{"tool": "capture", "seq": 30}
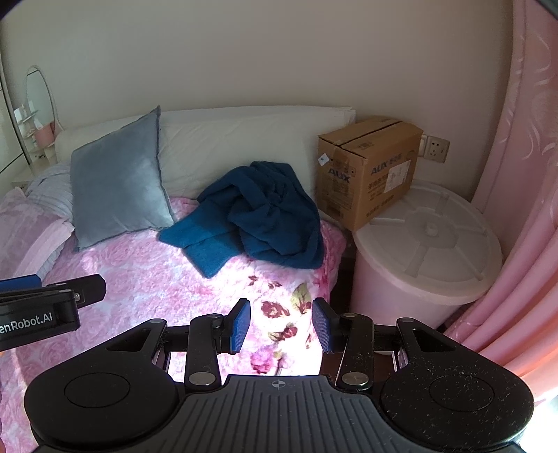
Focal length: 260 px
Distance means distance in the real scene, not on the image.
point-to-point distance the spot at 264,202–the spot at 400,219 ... 38.5cm
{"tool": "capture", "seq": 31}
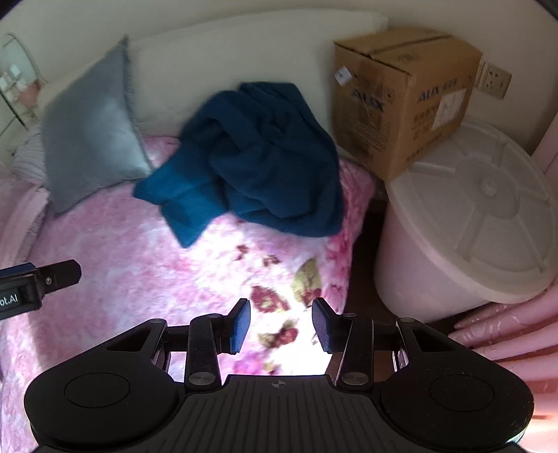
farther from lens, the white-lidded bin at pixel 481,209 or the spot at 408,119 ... the white-lidded bin at pixel 481,209
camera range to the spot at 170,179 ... 50.7cm
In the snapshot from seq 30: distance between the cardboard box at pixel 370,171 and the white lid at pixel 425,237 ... 26.8cm
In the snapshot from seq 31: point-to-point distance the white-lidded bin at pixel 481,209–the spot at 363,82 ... 32.0cm
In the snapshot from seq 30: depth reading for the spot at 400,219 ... 68.2cm
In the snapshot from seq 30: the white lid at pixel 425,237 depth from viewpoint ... 63.4cm
